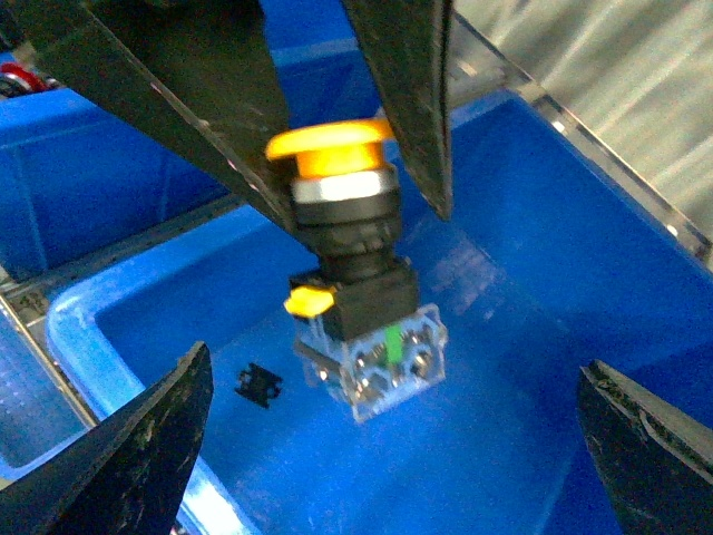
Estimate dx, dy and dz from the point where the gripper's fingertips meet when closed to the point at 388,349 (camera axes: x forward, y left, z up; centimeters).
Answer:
(1.9, -0.1, 0.2)

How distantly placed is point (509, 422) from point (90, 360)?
403mm

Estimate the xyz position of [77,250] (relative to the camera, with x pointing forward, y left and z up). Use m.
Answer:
(0.380, 0.242, 0.020)

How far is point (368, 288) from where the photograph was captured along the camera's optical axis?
110 millimetres

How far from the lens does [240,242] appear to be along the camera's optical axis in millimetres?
250

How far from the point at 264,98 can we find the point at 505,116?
0.43 metres

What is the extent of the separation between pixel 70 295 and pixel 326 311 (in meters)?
0.14

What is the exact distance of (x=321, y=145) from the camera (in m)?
0.10

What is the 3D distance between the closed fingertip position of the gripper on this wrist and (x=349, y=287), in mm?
23

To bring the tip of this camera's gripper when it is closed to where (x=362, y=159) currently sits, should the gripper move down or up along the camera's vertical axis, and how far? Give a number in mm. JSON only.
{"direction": "up", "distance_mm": 48}

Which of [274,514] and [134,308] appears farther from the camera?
[274,514]

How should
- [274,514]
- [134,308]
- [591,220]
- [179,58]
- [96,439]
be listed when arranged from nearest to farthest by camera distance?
1. [96,439]
2. [179,58]
3. [134,308]
4. [274,514]
5. [591,220]

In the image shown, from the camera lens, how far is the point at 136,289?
20.3cm

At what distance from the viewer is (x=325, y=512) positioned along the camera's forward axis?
34.3 centimetres

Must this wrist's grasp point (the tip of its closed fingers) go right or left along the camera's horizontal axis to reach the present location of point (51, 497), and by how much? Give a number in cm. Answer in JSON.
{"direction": "left", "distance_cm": 4.9}

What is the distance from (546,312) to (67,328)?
20.73 inches

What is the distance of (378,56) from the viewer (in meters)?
0.09

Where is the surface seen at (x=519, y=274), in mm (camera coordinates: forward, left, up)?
(563, -207, -2)

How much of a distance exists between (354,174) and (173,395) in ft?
0.19

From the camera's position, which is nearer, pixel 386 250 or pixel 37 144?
pixel 386 250

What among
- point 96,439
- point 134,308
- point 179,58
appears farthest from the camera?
point 134,308

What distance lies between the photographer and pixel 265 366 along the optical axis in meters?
0.38

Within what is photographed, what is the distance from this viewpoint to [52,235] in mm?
341

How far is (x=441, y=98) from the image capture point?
0.290 feet

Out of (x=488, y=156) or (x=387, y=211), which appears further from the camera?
(x=488, y=156)

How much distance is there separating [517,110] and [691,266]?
0.775 feet

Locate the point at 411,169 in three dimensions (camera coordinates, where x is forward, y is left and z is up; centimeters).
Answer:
(10.6, -1.3, 2.4)
